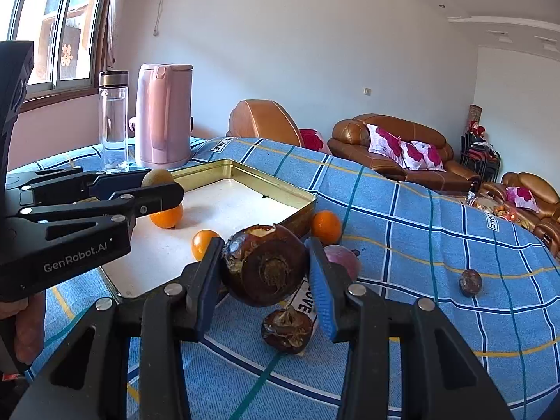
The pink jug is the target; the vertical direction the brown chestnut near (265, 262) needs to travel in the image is up.
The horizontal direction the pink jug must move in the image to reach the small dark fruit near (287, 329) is right.
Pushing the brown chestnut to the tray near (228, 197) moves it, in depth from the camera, farther
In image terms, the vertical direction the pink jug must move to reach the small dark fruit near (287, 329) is down.
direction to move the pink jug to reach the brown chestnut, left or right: right
